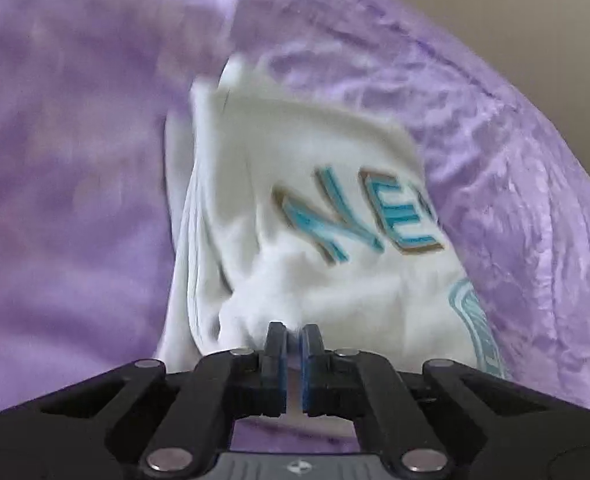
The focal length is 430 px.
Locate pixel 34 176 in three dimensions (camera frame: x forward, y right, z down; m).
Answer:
(0.213, -0.149, -0.035)

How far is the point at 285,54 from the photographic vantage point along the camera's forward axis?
0.446m

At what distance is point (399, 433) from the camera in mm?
67

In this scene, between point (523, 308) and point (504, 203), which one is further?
point (504, 203)

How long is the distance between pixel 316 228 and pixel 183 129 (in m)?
0.121

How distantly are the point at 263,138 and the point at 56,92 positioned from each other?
0.154 meters

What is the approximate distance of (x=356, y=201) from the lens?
339 millimetres

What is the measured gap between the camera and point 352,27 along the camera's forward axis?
0.659 metres

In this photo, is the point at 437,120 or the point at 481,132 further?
the point at 481,132

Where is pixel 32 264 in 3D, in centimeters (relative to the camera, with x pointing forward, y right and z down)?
(19.0, -13.3, 1.3)

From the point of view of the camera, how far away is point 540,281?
52.9 cm

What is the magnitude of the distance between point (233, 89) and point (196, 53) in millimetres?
89

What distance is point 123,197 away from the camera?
0.806 ft

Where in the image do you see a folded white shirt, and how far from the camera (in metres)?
(297, 191), 0.308 metres

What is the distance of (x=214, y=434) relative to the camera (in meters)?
0.069

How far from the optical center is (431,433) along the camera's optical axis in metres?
0.067

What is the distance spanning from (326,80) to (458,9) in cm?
162.7

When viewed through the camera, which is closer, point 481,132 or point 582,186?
point 481,132
